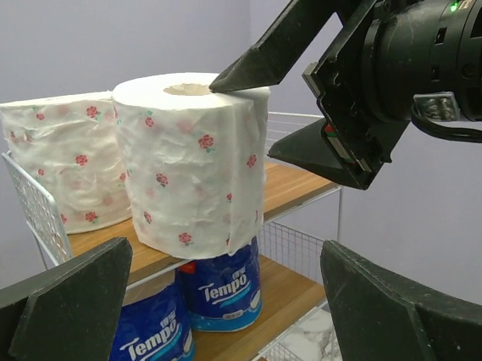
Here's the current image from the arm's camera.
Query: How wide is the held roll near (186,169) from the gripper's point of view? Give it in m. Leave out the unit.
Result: 0.10
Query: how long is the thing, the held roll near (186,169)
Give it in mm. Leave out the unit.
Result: 146
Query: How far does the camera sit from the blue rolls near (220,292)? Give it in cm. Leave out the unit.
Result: 37
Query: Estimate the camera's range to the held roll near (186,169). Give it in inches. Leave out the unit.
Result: 8
